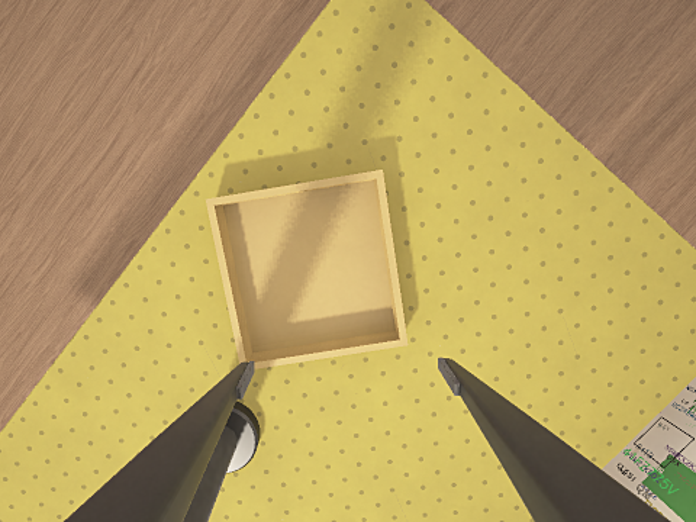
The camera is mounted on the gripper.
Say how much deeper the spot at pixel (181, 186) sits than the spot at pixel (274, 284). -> ~76 centimeters.
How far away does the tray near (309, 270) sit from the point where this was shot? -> ~47 centimeters.
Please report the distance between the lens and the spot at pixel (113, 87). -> ~118 centimeters.
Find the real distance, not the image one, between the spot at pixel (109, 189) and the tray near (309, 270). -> ~105 centimeters.
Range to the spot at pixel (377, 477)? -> ~52 centimeters.
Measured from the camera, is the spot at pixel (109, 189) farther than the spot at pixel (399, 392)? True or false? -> True.
